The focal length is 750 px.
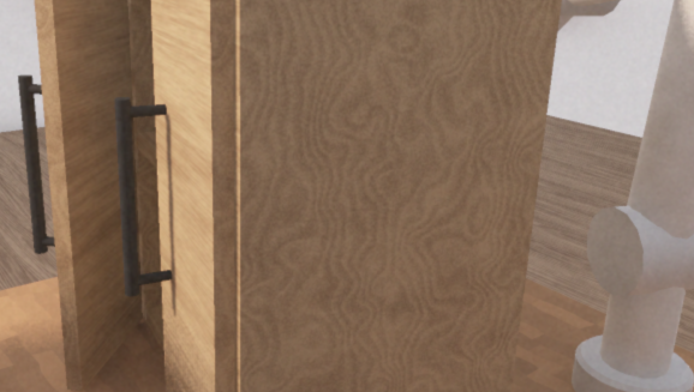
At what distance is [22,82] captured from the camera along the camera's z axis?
0.567 m

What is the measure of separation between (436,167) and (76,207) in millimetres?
286

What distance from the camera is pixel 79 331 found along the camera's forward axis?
0.610 meters

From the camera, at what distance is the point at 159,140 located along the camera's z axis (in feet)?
1.811

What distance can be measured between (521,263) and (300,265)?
193 mm

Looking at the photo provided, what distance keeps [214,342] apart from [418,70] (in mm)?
222

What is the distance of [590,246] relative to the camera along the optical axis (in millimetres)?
644

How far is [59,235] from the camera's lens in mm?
580

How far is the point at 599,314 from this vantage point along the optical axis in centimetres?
81.2

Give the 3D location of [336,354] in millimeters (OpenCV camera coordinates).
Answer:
(-7, 111, 528)

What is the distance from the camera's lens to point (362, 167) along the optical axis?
1.602ft

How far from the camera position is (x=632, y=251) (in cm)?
59.2

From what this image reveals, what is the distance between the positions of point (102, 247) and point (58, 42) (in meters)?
0.190

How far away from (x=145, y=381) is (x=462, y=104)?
14.41 inches

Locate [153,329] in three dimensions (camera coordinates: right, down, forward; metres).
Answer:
(-0.188, 0.129, 0.719)

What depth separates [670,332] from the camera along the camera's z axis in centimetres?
62.5

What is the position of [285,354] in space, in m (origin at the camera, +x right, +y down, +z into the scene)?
(-0.042, 0.107, 0.506)
